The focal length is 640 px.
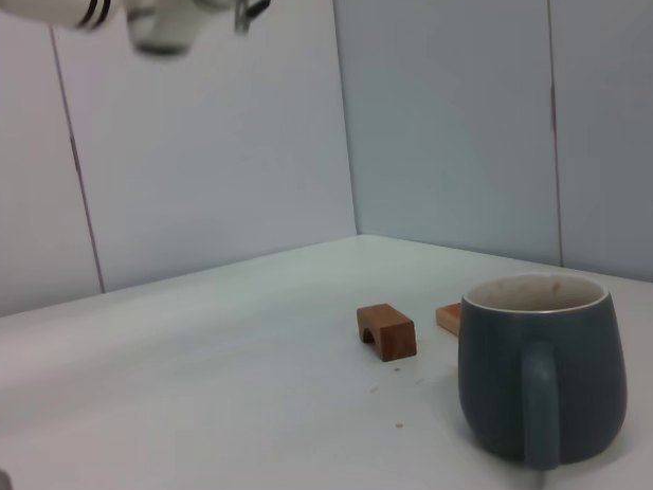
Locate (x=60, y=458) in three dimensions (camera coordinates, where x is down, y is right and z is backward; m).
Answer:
(0.139, -0.172, -0.423)

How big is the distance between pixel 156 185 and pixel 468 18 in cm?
46.5

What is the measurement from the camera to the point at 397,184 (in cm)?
95.5

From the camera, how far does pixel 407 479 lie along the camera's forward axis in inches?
13.78

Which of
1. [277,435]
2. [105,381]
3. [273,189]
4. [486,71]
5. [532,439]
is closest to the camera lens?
[532,439]

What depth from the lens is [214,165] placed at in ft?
3.057

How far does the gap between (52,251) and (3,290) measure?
74 millimetres

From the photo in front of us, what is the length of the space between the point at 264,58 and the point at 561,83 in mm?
444

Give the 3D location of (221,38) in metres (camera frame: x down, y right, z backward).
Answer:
(-0.292, -0.148, -0.913)

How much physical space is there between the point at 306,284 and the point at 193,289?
154mm

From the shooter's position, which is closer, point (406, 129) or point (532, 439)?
point (532, 439)

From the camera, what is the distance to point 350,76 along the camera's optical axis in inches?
39.31

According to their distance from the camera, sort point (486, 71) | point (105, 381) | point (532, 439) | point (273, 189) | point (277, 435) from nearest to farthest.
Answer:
point (532, 439) → point (277, 435) → point (105, 381) → point (486, 71) → point (273, 189)

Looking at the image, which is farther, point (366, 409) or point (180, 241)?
point (180, 241)

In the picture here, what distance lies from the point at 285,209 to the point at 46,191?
337mm

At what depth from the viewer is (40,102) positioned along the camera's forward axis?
814 mm

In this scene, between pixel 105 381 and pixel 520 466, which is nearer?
pixel 520 466

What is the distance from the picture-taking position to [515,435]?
1.108 ft

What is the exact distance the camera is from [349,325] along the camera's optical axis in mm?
613

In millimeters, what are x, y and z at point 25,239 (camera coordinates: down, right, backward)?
(-7, -381, -827)

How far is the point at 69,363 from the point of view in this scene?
605 millimetres

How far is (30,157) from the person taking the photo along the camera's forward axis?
2.677ft

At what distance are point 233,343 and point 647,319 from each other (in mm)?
364
